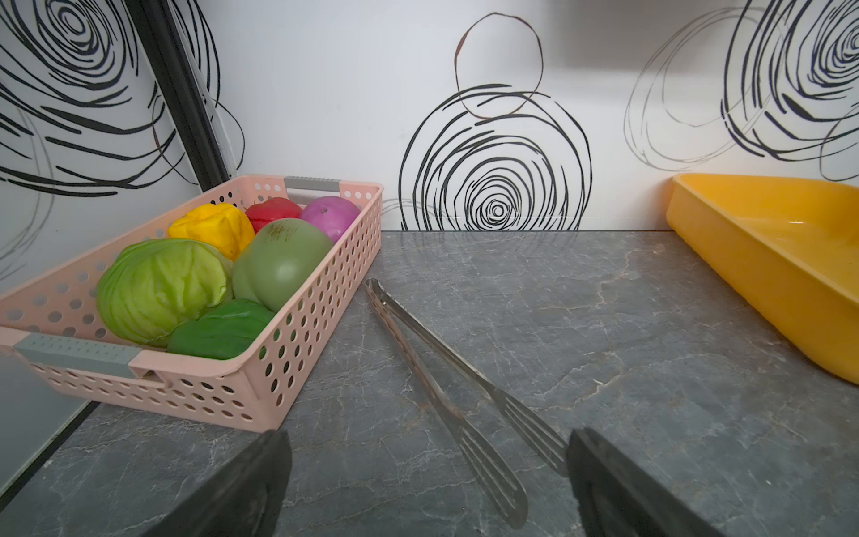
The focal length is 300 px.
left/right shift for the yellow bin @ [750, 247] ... right by 0.348 m
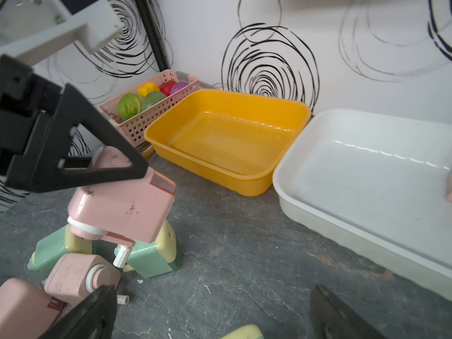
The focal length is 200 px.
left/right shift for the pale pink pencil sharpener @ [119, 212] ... left by 0.082 m
